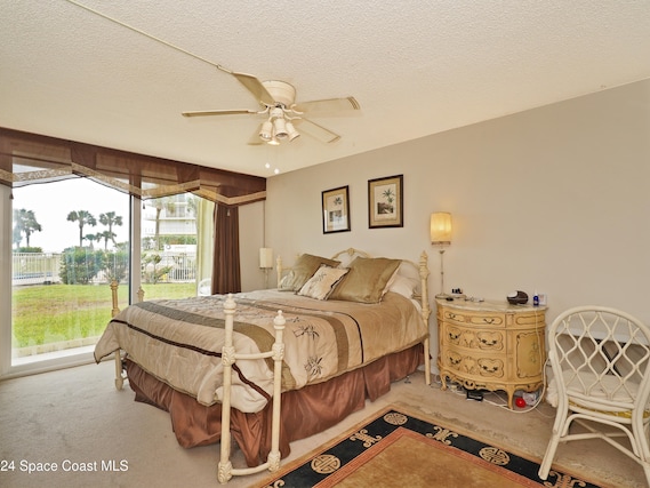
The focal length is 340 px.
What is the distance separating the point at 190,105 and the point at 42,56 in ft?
3.10

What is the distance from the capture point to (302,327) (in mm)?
2419

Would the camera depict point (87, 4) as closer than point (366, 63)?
Yes

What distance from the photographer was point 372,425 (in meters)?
2.51

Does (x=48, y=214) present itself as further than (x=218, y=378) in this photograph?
Yes

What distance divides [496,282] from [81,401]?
12.8ft

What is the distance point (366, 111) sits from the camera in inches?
119

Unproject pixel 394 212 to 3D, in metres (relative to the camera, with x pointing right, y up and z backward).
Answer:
(0.83, 0.38, -3.99)

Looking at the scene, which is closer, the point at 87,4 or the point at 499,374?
the point at 87,4

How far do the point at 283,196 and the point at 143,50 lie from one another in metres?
3.41

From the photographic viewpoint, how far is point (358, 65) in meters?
2.26

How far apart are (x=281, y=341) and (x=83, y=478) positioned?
1.38 metres

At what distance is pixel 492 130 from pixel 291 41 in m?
2.17

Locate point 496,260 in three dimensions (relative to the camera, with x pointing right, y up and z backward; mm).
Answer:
(1645, -153, -3171)

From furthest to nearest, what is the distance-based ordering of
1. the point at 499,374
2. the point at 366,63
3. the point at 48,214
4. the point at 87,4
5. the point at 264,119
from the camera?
the point at 48,214
the point at 264,119
the point at 499,374
the point at 366,63
the point at 87,4

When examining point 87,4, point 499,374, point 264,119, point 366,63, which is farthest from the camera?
point 264,119

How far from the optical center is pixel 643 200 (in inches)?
95.6

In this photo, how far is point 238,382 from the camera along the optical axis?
2.02 metres

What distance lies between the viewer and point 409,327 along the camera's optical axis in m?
3.26

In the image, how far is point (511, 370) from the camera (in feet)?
8.74

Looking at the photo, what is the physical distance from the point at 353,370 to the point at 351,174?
2.60 metres

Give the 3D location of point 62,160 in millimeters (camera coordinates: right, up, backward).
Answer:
(-2883, 918, -3855)

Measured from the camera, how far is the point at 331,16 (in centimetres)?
179
